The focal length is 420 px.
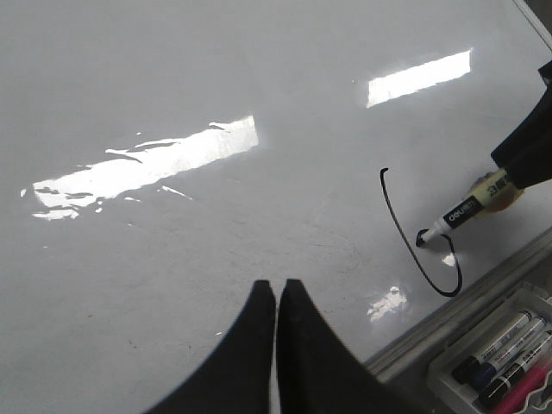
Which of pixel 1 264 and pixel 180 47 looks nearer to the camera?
pixel 1 264

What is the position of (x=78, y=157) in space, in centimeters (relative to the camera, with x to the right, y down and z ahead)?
(-12.7, -2.1, 27.5)

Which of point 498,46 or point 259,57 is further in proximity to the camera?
point 498,46

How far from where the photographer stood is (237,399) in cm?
6.3

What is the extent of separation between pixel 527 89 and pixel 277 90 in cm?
31.1

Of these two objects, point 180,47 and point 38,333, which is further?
point 180,47

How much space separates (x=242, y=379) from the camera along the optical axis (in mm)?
69

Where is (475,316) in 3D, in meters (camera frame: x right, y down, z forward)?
(0.155, 0.098, 0.334)

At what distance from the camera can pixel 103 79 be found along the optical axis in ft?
0.981

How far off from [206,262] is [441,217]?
0.192 metres

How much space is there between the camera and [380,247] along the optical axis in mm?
334

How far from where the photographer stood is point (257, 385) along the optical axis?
6.7 cm

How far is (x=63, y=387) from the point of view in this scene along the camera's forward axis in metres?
0.230

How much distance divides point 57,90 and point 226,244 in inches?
5.98

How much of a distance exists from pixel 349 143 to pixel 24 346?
26.7 centimetres

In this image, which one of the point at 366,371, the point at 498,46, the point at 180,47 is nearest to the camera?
the point at 366,371

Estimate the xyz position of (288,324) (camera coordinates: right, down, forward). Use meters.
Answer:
(0.003, 0.028, 0.089)

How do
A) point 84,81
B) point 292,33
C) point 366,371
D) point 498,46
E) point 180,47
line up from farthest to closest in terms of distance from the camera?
point 498,46 > point 292,33 > point 180,47 > point 84,81 > point 366,371

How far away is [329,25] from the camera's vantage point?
15.75 inches

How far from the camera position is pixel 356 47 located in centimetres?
40.3

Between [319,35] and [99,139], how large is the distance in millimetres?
218

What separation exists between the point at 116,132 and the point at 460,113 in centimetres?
32.2

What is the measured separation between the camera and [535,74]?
500mm
